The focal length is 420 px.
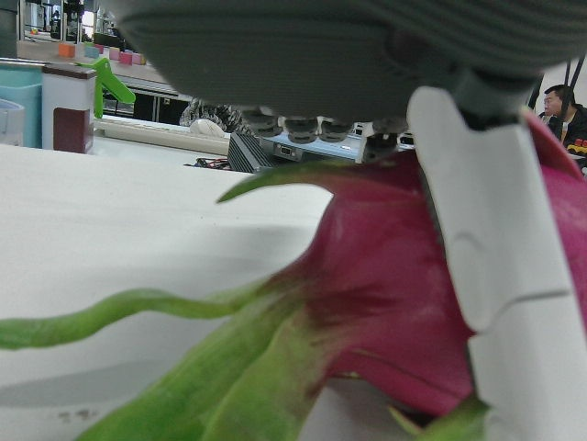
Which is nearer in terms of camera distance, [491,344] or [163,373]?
[491,344]

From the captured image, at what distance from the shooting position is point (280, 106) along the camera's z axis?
0.111 metres

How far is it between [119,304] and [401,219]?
0.413 ft

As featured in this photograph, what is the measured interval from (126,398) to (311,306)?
7.2cm

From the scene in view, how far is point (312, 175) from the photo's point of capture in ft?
0.410

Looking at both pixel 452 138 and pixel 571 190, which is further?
pixel 571 190

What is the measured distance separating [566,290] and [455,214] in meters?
0.025

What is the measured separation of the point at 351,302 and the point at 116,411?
0.271ft

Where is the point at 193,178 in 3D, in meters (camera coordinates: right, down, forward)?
(-0.094, -0.037, 0.392)

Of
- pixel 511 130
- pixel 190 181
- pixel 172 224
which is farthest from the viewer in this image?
pixel 190 181

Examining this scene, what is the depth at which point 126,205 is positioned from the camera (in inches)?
12.06

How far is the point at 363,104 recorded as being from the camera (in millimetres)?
107

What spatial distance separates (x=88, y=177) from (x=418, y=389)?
311 mm

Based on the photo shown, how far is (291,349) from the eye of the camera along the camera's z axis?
0.146 metres

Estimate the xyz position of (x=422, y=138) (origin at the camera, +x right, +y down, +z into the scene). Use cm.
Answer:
(2.7, -1.7, 9.1)

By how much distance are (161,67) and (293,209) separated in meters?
0.264

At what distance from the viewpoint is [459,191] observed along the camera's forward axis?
3.37 inches

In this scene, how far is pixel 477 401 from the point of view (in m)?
0.096

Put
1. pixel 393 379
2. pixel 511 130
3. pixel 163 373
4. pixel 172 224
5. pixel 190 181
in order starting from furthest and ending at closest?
pixel 190 181 > pixel 172 224 > pixel 163 373 > pixel 393 379 > pixel 511 130

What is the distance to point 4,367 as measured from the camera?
149mm

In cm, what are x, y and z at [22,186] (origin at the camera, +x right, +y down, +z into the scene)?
(-19.5, -2.3, 30.3)

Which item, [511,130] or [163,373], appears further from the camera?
[163,373]

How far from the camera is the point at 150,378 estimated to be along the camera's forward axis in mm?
157
